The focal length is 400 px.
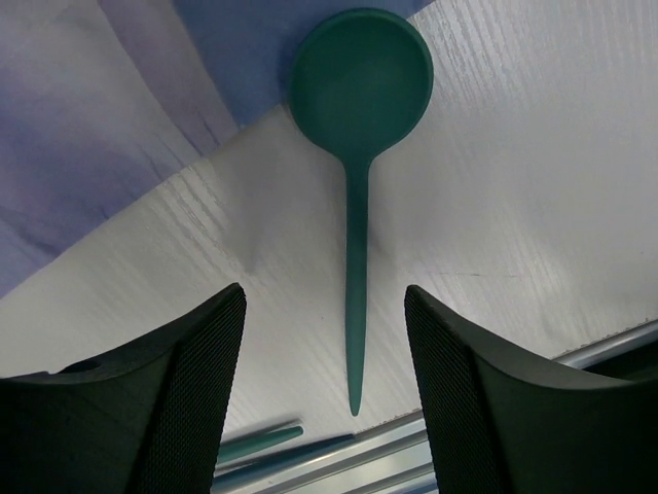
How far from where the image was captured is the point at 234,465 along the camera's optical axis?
218 millimetres

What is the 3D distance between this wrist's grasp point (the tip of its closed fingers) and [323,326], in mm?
27

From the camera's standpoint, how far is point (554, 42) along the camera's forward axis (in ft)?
0.39

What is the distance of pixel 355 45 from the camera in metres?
0.11

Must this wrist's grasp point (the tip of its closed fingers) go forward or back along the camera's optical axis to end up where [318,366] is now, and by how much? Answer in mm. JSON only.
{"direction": "forward", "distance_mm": 33}

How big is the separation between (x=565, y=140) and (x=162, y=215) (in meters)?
0.14

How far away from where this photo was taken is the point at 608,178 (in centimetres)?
14.2

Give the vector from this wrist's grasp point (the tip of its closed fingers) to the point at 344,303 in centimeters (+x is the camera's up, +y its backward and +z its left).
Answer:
(-0.5, -1.5, -0.9)

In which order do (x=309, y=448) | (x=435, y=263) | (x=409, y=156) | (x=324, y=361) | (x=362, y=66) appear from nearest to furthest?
(x=362, y=66), (x=409, y=156), (x=435, y=263), (x=324, y=361), (x=309, y=448)

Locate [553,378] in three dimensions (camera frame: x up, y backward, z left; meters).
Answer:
(-0.022, -0.068, -0.038)

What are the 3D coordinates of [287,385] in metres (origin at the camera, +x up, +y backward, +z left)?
(-0.065, -0.188, 0.020)

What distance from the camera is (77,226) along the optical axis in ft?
0.46

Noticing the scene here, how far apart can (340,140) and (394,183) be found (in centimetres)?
2.6

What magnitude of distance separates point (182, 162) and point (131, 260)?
4.6 centimetres

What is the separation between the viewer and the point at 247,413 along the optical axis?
197 mm

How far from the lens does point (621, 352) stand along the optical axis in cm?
18.9

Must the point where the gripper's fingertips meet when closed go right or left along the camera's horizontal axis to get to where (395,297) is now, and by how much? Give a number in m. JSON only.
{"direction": "right", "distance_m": 0.029}

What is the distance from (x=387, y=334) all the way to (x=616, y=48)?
0.13 m

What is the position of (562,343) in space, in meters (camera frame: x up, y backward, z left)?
(-0.044, -0.183, -0.107)

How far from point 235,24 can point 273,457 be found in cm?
20.5

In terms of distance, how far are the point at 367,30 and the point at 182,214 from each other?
3.33 inches

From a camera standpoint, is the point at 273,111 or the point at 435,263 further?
the point at 435,263

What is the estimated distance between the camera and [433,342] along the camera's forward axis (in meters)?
0.10

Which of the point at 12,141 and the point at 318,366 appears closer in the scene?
the point at 12,141

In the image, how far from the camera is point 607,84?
4.93 inches

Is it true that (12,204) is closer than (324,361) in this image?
Yes

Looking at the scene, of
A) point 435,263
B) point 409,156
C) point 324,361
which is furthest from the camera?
point 324,361
